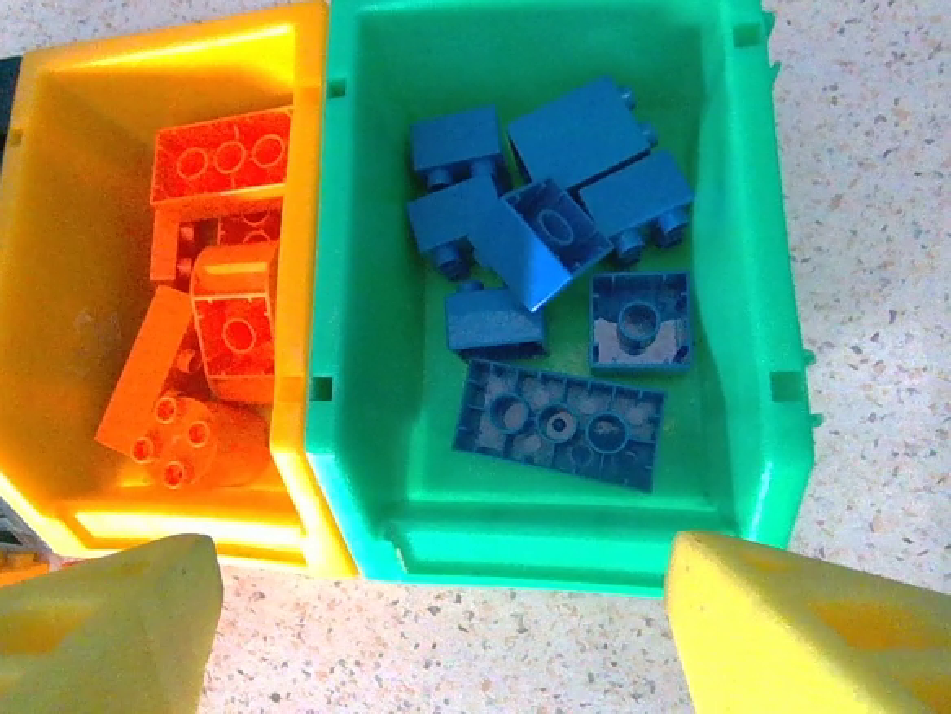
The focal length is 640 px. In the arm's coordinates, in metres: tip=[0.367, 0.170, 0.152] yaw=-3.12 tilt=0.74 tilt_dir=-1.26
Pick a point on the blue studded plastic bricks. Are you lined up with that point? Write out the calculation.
Blue studded plastic bricks: pixel (560, 243)
Going straight down, the gripper lands at: (527, 528)
Offset right in the image ~ 0.015 m
Offset up in the image ~ 0.082 m
Image right, in the arm's axes = (cos(yaw), sin(yaw)) = (cos(-3.12), sin(-3.12)) = (-1.000, -0.022)
Image up, in the arm's axes = (-sin(yaw), cos(yaw)) = (0.022, -1.000)
Move = offset right * image right + offset up * image up = 0.015 * (-1.000, -0.022) + 0.082 * (0.022, -1.000) = (-0.013, -0.082) m
New position = tip + move = (0.367, 0.170) + (-0.013, -0.082) = (0.354, 0.088) m
Length of the move = sqrt((-0.013)**2 + (-0.082)**2) = 0.083 m
Lined up (within 0.02 m)? 0.083 >= 0.02, so no
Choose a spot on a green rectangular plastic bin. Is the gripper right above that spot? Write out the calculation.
Green rectangular plastic bin: pixel (560, 5)
Going straight down, the gripper lands at: (527, 528)
Offset right in the image ~ 0.020 m
Offset up in the image ~ 0.148 m
Image right, in the arm's axes = (cos(yaw), sin(yaw)) = (cos(-3.12), sin(-3.12)) = (-1.000, -0.022)
Image up, in the arm's axes = (-sin(yaw), cos(yaw)) = (0.022, -1.000)
Move = offset right * image right + offset up * image up = 0.020 * (-1.000, -0.022) + 0.148 * (0.022, -1.000) = (-0.017, -0.148) m
New position = tip + move = (0.367, 0.170) + (-0.017, -0.148) = (0.350, 0.022) m
Length of the move = sqrt((-0.017)**2 + (-0.148)**2) = 0.149 m
Lined up (within 0.02 m)? 0.149 >= 0.02, so no
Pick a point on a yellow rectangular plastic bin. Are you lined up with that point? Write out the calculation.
Yellow rectangular plastic bin: pixel (74, 225)
Going straight down, the gripper lands at: (527, 528)
Offset right in the image ~ -0.160 m
Offset up in the image ~ 0.105 m
Image right, in the arm's axes = (cos(yaw), sin(yaw)) = (cos(-3.12), sin(-3.12)) = (-1.000, -0.022)
Image up, in the arm's axes = (-sin(yaw), cos(yaw)) = (0.022, -1.000)
Move = offset right * image right + offset up * image up = -0.160 * (-1.000, -0.022) + 0.105 * (0.022, -1.000) = (0.162, -0.101) m
New position = tip + move = (0.367, 0.170) + (0.162, -0.101) = (0.529, 0.069) m
Length of the move = sqrt(0.162**2 + (-0.101)**2) = 0.191 m
Lined up (within 0.02 m)? 0.191 >= 0.02, so no
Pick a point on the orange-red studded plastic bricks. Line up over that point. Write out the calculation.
Orange-red studded plastic bricks: pixel (227, 292)
Going straight down, the gripper lands at: (527, 528)
Offset right in the image ~ -0.103 m
Offset up in the image ~ 0.079 m
Image right, in the arm's axes = (cos(yaw), sin(yaw)) = (cos(-3.12), sin(-3.12)) = (-1.000, -0.022)
Image up, in the arm's axes = (-sin(yaw), cos(yaw)) = (0.022, -1.000)
Move = offset right * image right + offset up * image up = -0.103 * (-1.000, -0.022) + 0.079 * (0.022, -1.000) = (0.105, -0.077) m
New position = tip + move = (0.367, 0.170) + (0.105, -0.077) = (0.472, 0.093) m
Length of the move = sqrt(0.105**2 + (-0.077)**2) = 0.130 m
Lined up before moving (within 0.02 m)? 0.130 >= 0.02, so no
